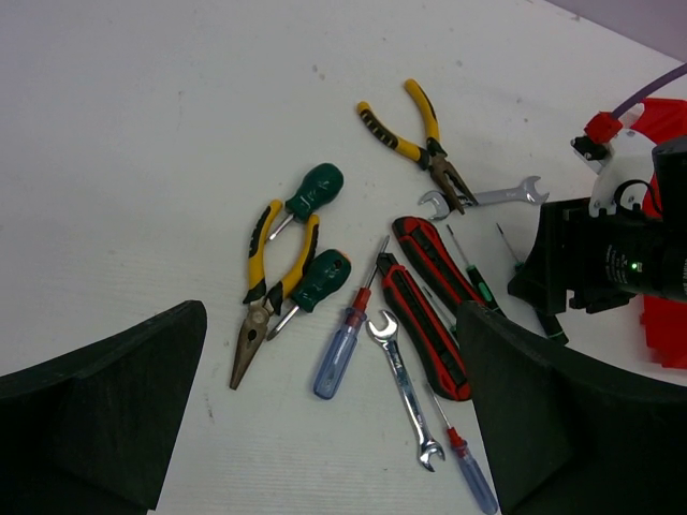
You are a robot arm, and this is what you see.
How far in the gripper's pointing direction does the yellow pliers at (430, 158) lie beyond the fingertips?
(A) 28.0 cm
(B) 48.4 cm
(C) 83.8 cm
(A) 28.0 cm

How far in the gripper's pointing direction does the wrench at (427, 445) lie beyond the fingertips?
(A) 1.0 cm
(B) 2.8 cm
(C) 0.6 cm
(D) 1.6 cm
(B) 2.8 cm

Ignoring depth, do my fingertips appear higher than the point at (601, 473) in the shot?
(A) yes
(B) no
(A) yes

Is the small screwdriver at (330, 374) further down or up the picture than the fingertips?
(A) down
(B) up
(A) down

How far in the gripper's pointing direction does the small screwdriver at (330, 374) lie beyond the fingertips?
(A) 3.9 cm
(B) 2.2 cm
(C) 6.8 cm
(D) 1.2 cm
(C) 6.8 cm

